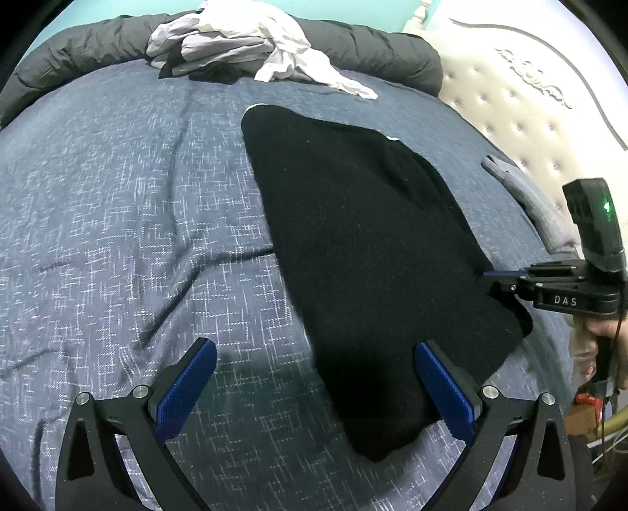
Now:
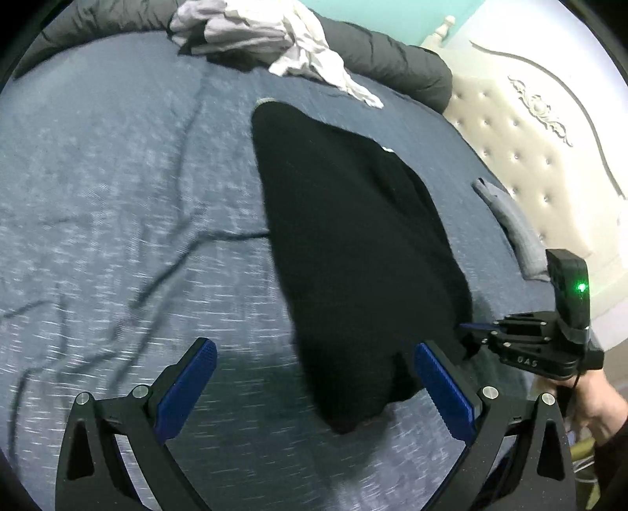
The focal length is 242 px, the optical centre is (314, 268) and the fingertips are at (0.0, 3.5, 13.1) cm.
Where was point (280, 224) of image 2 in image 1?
[285, 235]
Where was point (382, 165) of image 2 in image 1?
[390, 156]
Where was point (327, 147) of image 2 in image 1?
[328, 145]
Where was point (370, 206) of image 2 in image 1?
[382, 199]
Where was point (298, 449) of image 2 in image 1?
[328, 475]
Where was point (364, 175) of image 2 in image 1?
[371, 169]
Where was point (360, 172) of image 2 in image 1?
[367, 166]
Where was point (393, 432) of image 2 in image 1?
[437, 445]
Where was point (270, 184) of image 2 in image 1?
[270, 193]
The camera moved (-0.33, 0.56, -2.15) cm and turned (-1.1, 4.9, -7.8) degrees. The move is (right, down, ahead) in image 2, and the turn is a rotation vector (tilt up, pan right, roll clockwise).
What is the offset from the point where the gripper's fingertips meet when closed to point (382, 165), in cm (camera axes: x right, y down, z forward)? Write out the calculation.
Match in image 1: (390, 156)
Lens distortion: too large to triangulate
Depth by eye ~ 25.3 cm
Right of the camera ~ 7.9 cm
Down from the camera ~ -11.8 cm
From the fingertips = (right, down, depth) - fingertips = (7.9, -11.8, 25.3) - (0.0, 3.5, 13.1) = (7.9, -15.3, 12.2) cm
Would the fingertips close on that exact spot? no
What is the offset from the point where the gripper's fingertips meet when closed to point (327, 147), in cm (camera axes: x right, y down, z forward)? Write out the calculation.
Match in image 1: (328, 145)
Lens distortion: small
Without the rotation = (328, 145) rotated by (1.1, -4.9, 7.8) degrees = (324, 141)
Shift in y = 141 - 147 = -6 px, too small to triangulate
Depth by eye ~ 22.2 cm
Right of the camera ~ 1.4 cm
Down from the camera ~ -12.1 cm
From the fingertips = (right, down, depth) - fingertips = (1.4, -12.1, 22.2) - (0.0, 3.5, 13.1) = (1.4, -15.6, 9.1) cm
Would the fingertips close on that exact spot? no
